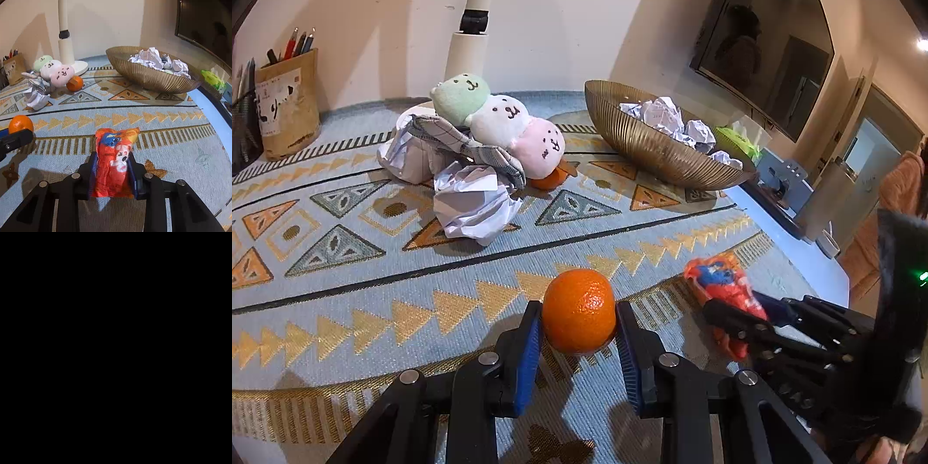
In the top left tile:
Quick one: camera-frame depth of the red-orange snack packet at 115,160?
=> about 96mm
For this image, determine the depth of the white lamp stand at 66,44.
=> about 272mm
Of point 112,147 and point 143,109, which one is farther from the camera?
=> point 143,109
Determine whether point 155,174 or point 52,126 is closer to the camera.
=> point 155,174
